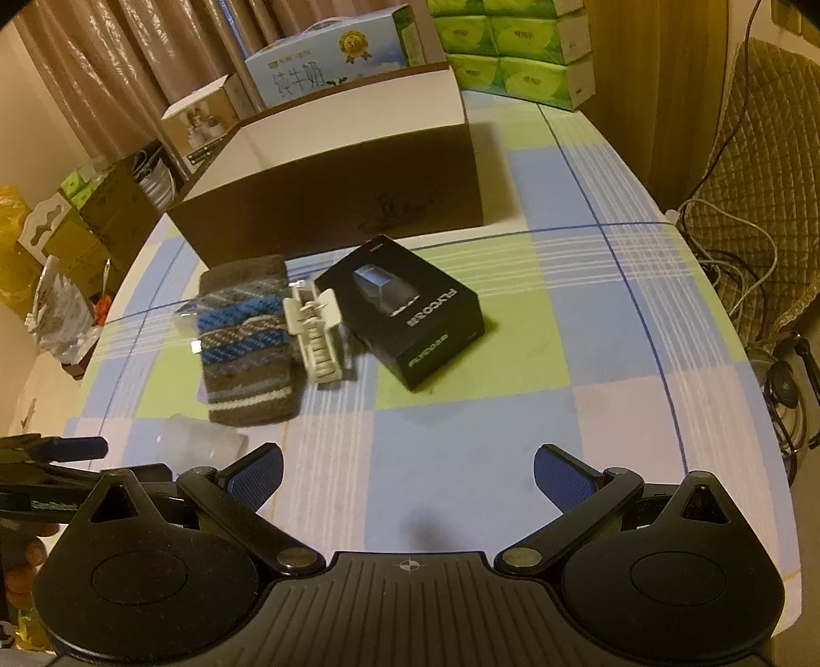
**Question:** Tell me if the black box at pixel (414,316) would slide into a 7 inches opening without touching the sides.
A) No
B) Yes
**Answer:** B

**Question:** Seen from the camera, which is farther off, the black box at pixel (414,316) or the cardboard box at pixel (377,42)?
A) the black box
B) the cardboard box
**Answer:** B

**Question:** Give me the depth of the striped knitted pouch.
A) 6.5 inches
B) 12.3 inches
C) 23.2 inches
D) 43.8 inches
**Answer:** B

